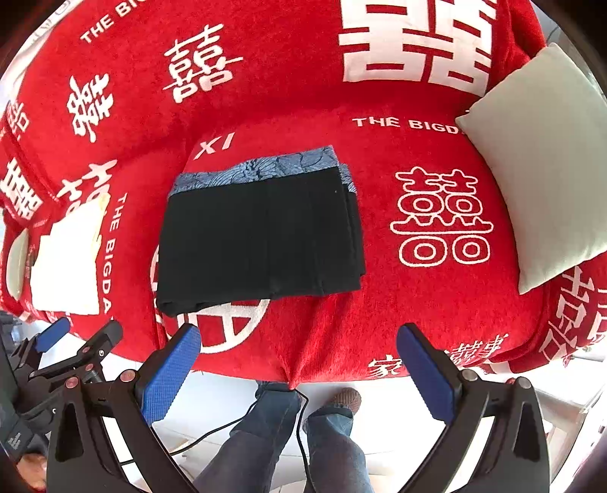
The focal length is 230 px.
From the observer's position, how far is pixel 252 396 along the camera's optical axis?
0.788 metres

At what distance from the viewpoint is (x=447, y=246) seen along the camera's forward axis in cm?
29.7

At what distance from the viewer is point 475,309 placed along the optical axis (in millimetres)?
276

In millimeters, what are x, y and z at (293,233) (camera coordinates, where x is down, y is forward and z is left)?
(-30, 270, 5)

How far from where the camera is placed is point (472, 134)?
32.1 centimetres

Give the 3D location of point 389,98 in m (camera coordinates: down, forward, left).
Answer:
(-0.326, 0.366, -0.185)

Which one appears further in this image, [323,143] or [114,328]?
[323,143]

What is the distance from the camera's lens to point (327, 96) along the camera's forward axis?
0.379 meters

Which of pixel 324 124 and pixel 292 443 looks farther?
pixel 292 443

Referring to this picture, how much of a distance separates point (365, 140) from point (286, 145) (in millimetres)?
146

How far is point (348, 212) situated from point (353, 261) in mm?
61

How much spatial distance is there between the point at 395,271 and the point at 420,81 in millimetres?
386

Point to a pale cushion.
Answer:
(546, 171)

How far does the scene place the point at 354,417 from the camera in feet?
2.303

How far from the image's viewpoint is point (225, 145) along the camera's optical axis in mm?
433

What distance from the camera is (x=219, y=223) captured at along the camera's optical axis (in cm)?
29.2

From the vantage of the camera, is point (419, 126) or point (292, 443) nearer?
point (419, 126)

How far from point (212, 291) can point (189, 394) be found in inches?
33.96
